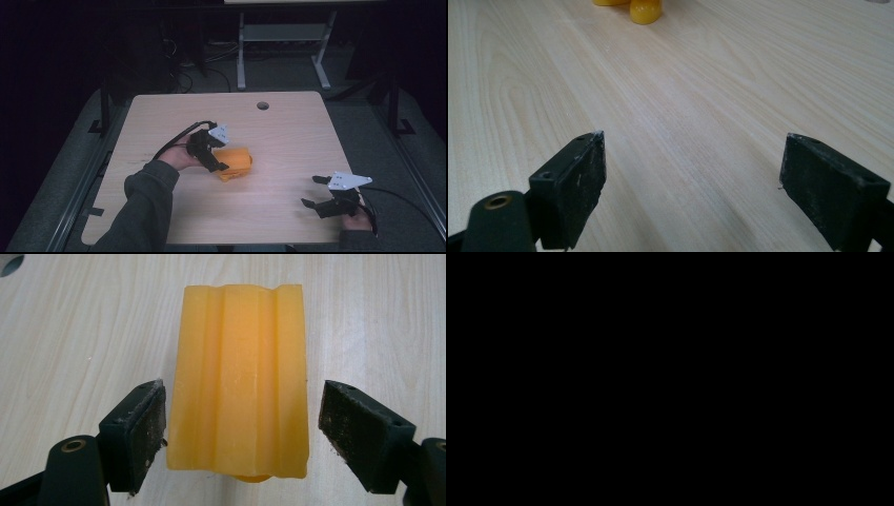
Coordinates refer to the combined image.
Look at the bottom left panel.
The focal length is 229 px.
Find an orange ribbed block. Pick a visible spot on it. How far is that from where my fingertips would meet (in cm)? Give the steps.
Where the fingertips would meet: at (242, 395), depth ≈ 11.4 cm
Orange ribbed block: at (239, 380), depth ≈ 12.0 cm
Forward = object depth - fingertip depth = 12.0 - 11.4 = 0.6 cm
Right of the fingertips ≈ -0.1 cm
Down from the fingertips ≈ -0.7 cm
Distance = sqrt(forward^2 + right^2 + down^2) = sqrt(0.6^2 + (-0.1)^2 + (-0.7)^2) = 0.9 cm
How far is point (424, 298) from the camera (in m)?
0.214
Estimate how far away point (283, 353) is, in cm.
12.1
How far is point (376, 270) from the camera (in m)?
0.226
